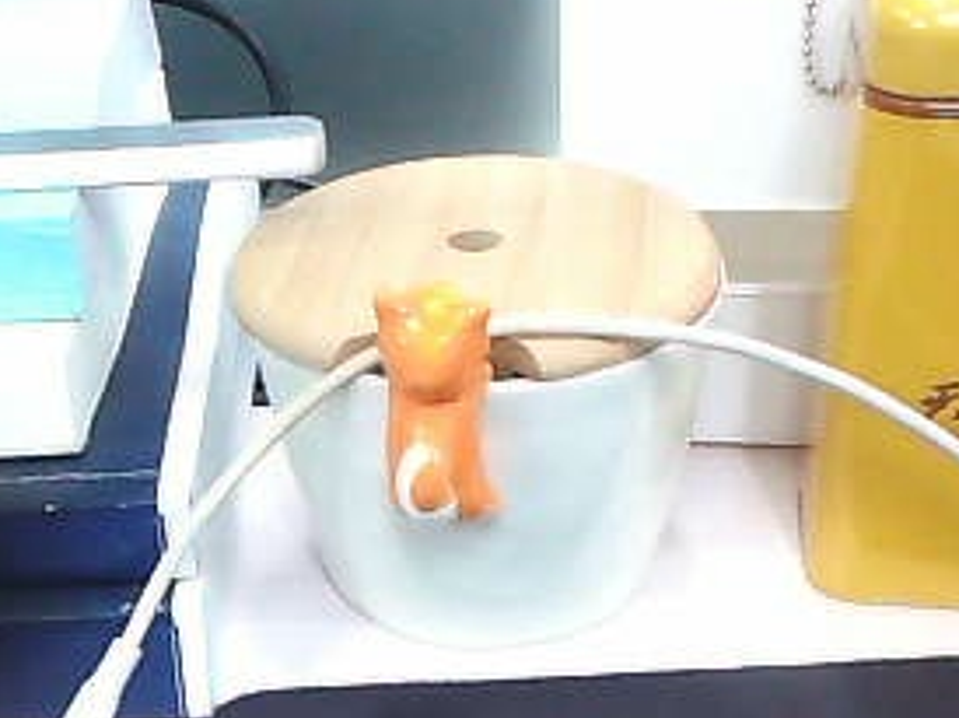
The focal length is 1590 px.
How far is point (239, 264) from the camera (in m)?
0.34
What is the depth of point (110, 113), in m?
0.39
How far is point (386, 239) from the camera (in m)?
0.34
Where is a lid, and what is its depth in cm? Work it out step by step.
Pixel: (530, 232)
Edges: (233, 280), (702, 222)
Size in the image = sqrt((702 - 233)**2 + (280 - 222)**2) = 473 px
Actual size ~ 10.1 cm
Distance = focal length * actual size / size in the image = 1590 * 10.1 / 473 = 34.0 cm
